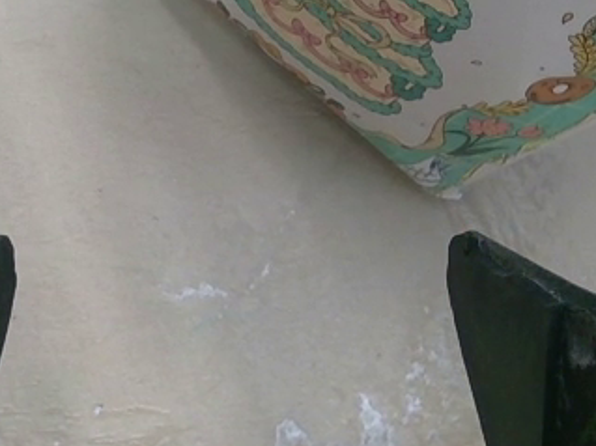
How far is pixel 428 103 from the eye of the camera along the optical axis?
0.26m

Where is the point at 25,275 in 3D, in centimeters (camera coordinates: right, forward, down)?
(-11.0, 28.9, 2.1)

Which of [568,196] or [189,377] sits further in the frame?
[568,196]

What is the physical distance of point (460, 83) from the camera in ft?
0.80

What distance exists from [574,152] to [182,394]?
0.23m

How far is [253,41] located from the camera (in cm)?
32.8

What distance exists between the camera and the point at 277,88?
0.33 metres

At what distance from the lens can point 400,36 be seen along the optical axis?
0.771 ft

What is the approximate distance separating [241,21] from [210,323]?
0.415 ft

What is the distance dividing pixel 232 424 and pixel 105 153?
12.6 centimetres

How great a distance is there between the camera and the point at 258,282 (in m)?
0.32

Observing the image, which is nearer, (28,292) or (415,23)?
(415,23)

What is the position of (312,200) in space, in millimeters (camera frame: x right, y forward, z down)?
(6, 333, -11)

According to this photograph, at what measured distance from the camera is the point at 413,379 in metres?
0.34

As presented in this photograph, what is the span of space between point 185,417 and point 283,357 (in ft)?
0.16

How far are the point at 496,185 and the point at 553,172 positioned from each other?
3.5 cm

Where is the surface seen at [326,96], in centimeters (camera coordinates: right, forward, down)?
(1.1, 30.1, -5.2)

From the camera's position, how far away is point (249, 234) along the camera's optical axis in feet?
1.06

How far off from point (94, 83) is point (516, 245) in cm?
21.4

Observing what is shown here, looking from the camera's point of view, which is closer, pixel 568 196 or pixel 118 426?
pixel 118 426

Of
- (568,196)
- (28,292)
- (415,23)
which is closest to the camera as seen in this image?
(415,23)

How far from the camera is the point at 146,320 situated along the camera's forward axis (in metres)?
0.30

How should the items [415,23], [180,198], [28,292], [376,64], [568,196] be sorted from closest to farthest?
[415,23], [376,64], [28,292], [180,198], [568,196]
